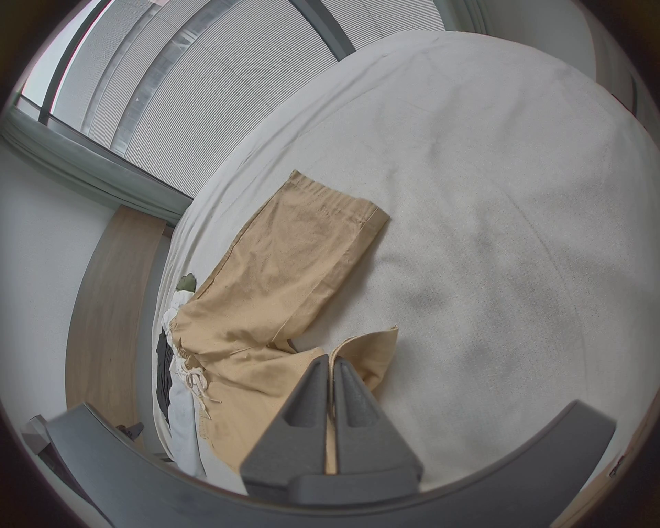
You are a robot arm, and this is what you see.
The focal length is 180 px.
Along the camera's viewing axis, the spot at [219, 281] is 32.8 cm out.
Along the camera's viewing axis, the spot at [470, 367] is 9.6 cm out.
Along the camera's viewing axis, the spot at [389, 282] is 15.3 cm out.
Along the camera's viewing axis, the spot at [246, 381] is 18.4 cm out.
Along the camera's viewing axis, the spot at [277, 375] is 17.1 cm out.
